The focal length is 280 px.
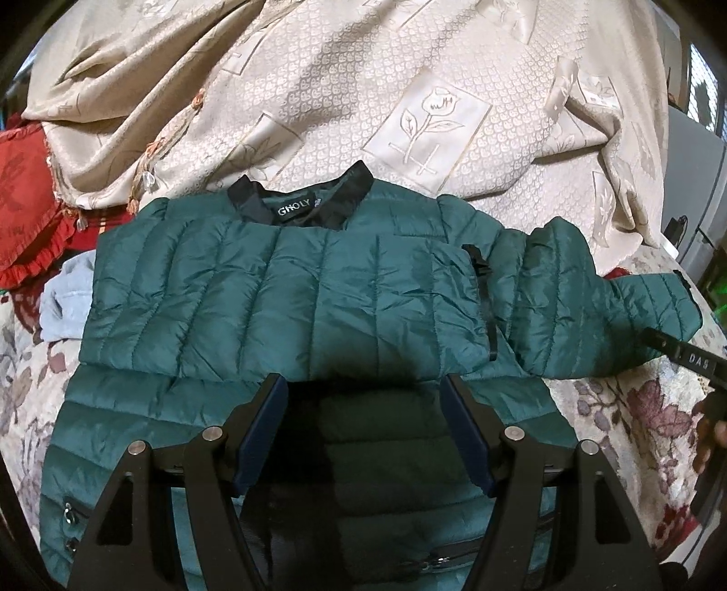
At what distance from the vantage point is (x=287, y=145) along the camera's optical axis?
0.998 feet

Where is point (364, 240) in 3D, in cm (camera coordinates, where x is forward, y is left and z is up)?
(25.2, -0.1, 5.9)

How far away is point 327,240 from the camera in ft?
0.81

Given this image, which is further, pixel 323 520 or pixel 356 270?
pixel 356 270

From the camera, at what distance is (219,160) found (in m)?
0.26

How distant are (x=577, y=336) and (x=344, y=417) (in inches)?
9.17

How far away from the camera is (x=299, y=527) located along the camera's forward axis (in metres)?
0.11

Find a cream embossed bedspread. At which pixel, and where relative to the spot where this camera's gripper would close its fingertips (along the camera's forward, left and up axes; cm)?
(364, 91), offset (16.7, -0.1, 32.2)

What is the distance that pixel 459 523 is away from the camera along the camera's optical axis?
118mm

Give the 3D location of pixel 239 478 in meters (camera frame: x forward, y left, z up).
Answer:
(0.061, 0.034, -0.048)

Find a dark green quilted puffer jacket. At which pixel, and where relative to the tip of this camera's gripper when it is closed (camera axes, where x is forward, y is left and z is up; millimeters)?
(282, 291), offset (82, 63, 45)

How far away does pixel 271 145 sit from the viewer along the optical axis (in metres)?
0.29

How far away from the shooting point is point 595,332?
0.24 meters

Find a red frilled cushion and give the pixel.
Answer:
(27, 218)

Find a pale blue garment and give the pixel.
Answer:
[64,300]

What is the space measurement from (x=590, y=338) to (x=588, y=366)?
0.03 meters

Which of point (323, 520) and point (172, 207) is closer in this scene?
point (323, 520)

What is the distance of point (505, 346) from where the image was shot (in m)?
0.23

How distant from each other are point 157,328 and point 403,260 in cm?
21.9

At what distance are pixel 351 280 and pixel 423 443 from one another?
0.14 m
